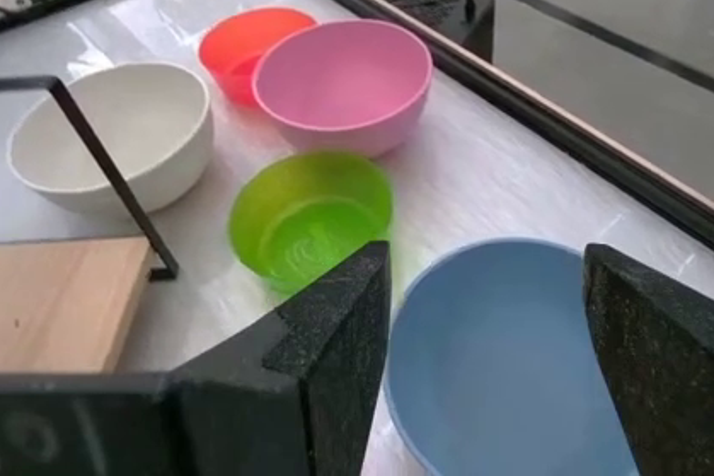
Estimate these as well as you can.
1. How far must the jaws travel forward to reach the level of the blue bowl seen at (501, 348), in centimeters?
18.9cm.
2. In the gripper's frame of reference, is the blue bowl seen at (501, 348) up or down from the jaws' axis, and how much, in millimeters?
Down 169mm.
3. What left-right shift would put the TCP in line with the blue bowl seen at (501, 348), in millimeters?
Right 28mm.
